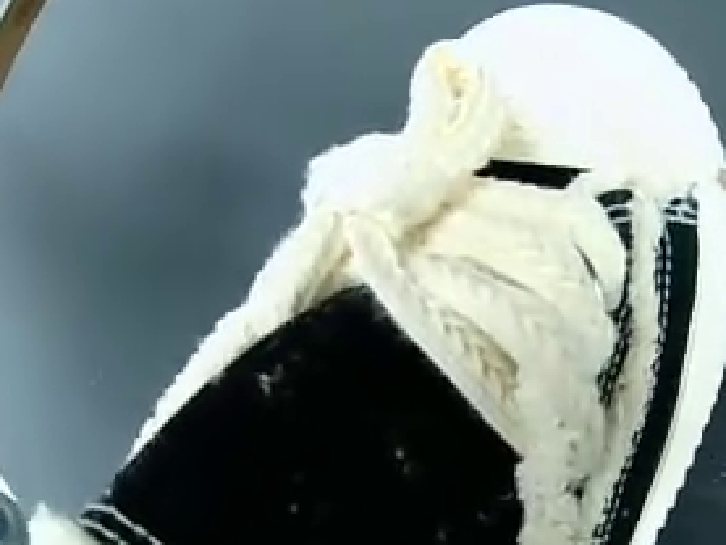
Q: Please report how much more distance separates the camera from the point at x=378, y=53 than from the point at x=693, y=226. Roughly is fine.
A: 8 cm.
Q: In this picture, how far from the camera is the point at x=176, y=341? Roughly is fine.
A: 26 cm.
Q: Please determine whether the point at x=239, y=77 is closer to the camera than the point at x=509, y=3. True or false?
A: False.
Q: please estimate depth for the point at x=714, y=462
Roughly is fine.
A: 14 cm.
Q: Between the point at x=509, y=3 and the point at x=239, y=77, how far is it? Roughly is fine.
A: 14 cm.
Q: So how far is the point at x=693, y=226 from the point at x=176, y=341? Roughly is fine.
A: 23 cm.
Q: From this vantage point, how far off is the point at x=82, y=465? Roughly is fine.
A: 29 cm.
